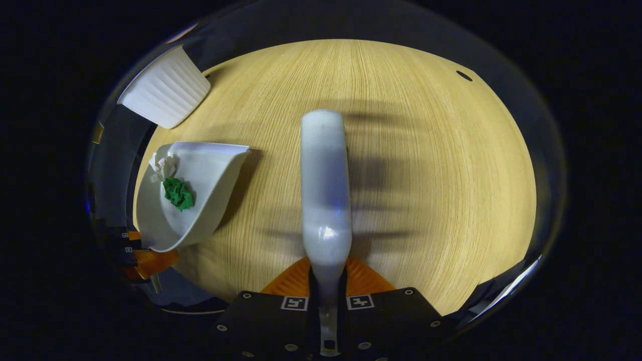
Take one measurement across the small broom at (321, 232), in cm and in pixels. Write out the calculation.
Real size ≈ 3.4 cm
Opposite edges: (302, 233), (352, 231)
Size in pixels = √((352 - 302)² + (233 - 231)²) = 50 px
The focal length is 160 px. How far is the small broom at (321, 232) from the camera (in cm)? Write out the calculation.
Distance from the camera = focal length · real size / size in pixels = 160 · 3.4 / 50 = 10.9 cm
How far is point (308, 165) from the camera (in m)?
0.112
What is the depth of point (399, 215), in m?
0.158
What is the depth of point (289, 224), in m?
0.176
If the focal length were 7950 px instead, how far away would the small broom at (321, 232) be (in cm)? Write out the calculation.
Distance from the camera = focal length · real size / size in pixels = 7950 · 3.4 / 50 = 540.6 cm
